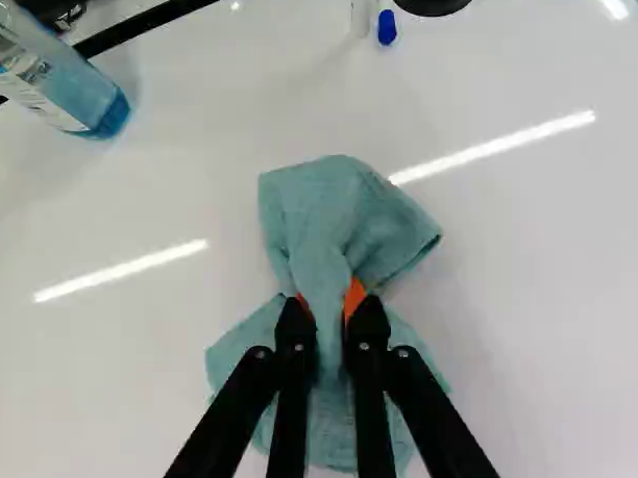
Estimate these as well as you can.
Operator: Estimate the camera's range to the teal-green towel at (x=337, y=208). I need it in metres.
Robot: 0.147 m
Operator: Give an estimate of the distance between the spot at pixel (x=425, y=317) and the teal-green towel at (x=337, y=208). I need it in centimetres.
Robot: 11.8 cm
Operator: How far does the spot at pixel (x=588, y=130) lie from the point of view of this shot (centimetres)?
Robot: 20.4 cm
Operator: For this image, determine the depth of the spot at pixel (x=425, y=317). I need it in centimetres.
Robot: 19.2 cm
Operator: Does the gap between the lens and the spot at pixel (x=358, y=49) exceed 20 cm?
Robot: yes
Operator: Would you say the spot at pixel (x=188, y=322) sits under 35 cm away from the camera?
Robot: yes
